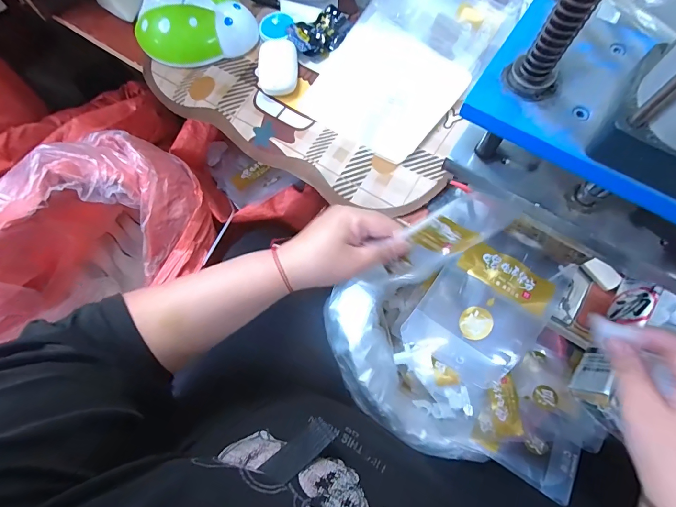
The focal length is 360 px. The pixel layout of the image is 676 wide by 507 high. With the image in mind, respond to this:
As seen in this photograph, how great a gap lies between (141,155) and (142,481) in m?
0.434

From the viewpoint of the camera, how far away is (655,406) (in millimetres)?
268

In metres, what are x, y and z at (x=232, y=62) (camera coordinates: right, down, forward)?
(-0.160, -0.289, 0.539)

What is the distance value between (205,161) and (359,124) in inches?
11.79

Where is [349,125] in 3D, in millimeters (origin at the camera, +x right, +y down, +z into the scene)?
(17, -182, 506)

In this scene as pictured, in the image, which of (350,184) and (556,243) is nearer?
(556,243)

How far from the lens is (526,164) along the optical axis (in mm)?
313

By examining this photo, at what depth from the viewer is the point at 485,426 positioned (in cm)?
53.0

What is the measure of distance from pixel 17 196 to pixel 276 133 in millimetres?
336

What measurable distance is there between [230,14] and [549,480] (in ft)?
2.622

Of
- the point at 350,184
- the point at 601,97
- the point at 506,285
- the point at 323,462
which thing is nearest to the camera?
the point at 601,97

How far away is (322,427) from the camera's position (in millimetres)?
335

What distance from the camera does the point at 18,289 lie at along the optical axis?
52.8 cm

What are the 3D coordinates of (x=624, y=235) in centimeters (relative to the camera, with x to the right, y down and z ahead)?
(23.4, -1.5, 29.1)

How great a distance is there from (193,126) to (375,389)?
52.3cm

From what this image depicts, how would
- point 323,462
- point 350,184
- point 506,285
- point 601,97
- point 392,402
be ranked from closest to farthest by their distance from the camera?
point 601,97 < point 323,462 < point 506,285 < point 350,184 < point 392,402

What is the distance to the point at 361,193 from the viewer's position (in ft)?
1.564

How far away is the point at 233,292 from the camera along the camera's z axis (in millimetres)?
336

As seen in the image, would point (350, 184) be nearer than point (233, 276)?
No

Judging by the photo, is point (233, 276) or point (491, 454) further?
point (491, 454)

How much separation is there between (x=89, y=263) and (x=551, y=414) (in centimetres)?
80.4

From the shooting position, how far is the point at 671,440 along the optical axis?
10.05 inches

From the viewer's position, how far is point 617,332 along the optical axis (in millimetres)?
307
